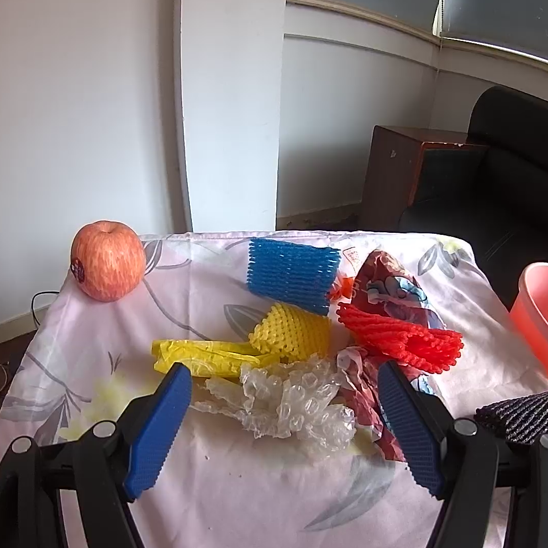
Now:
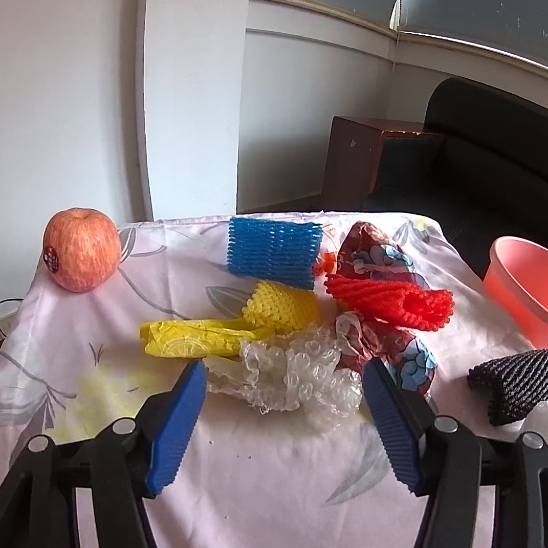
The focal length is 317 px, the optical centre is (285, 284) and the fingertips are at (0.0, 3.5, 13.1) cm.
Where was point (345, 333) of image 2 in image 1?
[345, 368]
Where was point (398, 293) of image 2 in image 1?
[400, 335]
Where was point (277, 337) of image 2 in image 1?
[279, 366]
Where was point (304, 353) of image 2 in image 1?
[299, 386]
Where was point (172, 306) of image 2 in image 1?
[189, 322]
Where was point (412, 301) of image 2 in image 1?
[416, 342]
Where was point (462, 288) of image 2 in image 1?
[484, 319]
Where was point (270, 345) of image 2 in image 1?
[270, 373]
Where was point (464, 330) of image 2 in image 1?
[481, 364]
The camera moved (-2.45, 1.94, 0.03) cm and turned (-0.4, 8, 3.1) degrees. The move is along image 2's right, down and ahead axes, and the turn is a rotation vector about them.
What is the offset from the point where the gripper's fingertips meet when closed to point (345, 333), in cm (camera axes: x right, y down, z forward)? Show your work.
Same point in image 1: (345, 368)
Lens distortion: small
Without the rotation = (345, 368) rotated by (0.4, -8, -3.1) degrees = (304, 362)
Shift in x = 304 - 345 = -41 px
Pixels from centre = 304 - 285 = 19 px
Depth = (focal length * move right - pixels from centre * move ahead) / shift = (317 * (-2.45) - 19 * 0.03) / (-41) = (-776.65 - 0.57) / (-41) = -777.22 / (-41) = 19.0 cm
Right of the camera = (x - centre x) * depth / focal length = (345 - 285) * 19.0 / 317 = 3.6 cm
Down from the camera = (y - centre y) * depth / focal length = (333 - 284) * 19.0 / 317 = 2.9 cm
From the fingertips = (right, down, depth) - fingertips = (3.6, 2.9, 19.0) - (0.0, 3.5, 13.1) = (3.6, -0.6, 5.9) cm
Would closing now pinch that exact spot? no
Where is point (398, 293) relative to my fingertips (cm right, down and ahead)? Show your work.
Same point in image 1: (400, 335)
Lens distortion: small
Without the rotation = (400, 335) rotated by (0.4, -8, -3.1) degrees = (354, 326)
Shift in x = 354 - 398 = -44 px
Pixels from centre = 354 - 285 = 69 px
Depth = (focal length * move right - pixels from centre * move ahead) / shift = (317 * (-2.45) - 69 * 0.03) / (-44) = (-776.65 - 2.07) / (-44) = -778.72 / (-44) = 17.7 cm
Right of the camera: about 6.6 cm
Down from the camera: about 0.5 cm
From the fingertips = (right, down, depth) - fingertips = (6.6, 0.5, 17.7) - (0.0, 3.5, 13.1) = (6.6, -3.0, 4.6) cm
Would closing now pinch that exact spot? no
